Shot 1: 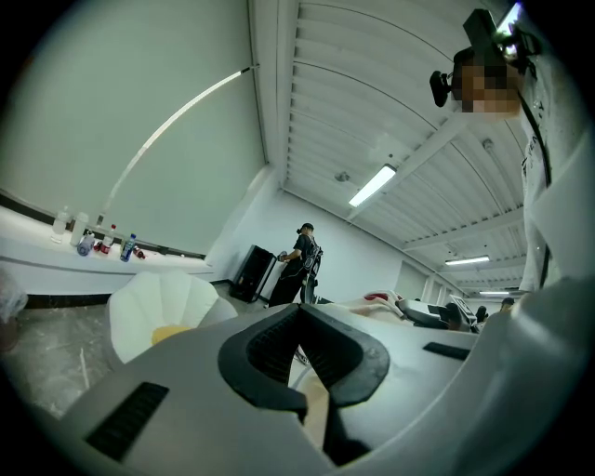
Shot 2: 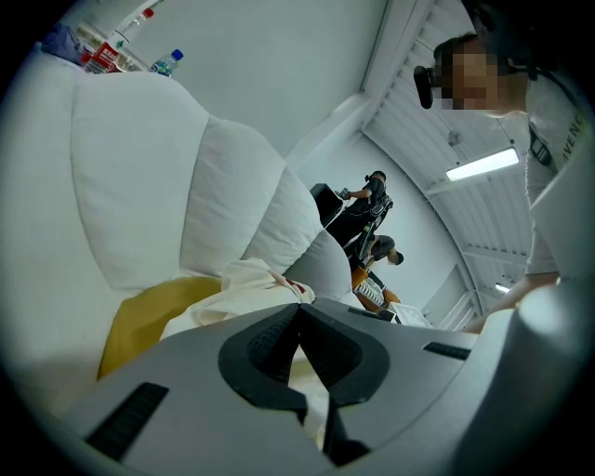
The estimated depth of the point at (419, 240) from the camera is 2.89 m.
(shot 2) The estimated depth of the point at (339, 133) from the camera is 2.06 m.
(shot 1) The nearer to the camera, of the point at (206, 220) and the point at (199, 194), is the point at (199, 194).
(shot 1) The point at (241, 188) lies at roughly 2.57 m from the camera.
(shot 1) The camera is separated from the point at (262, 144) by 2.44 m.
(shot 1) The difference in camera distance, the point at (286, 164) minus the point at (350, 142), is 1.24 m.
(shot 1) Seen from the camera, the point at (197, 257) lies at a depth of 2.25 m.
